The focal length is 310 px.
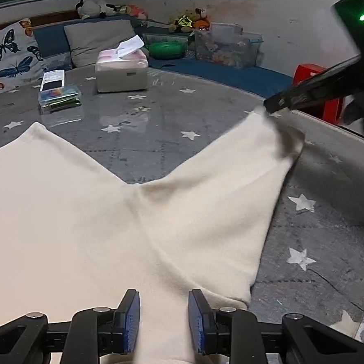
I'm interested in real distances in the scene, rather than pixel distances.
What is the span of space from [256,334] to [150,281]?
0.103 meters

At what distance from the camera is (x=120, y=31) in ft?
7.303

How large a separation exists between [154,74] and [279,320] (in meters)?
0.543

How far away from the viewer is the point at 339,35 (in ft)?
5.375

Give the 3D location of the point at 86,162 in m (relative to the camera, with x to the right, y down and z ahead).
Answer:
(-0.089, -0.019, 0.277)

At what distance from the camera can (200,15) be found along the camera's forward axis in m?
2.168

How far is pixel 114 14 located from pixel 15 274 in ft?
8.694

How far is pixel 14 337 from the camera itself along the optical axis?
0.074 meters

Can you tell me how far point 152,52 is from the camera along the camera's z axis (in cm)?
217.5

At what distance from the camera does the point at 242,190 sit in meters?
0.239

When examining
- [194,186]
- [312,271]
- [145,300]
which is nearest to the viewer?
[145,300]

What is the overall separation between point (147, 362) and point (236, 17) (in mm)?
2396

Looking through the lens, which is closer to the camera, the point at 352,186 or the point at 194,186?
the point at 194,186

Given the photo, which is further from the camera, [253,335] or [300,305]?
[300,305]

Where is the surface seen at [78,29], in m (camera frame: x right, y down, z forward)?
(-0.750, -1.172, 2.009)

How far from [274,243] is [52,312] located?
0.159 m

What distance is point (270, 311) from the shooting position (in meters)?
0.166

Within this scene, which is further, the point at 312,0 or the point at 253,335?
the point at 312,0

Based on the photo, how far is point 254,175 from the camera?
0.851 feet

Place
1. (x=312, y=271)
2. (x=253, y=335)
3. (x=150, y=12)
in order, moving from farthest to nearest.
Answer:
(x=150, y=12) > (x=312, y=271) > (x=253, y=335)

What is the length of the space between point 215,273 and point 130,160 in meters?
0.164

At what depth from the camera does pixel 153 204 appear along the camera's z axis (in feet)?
0.727

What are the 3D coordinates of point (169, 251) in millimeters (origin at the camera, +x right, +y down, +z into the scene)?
(-8, 44, 189)
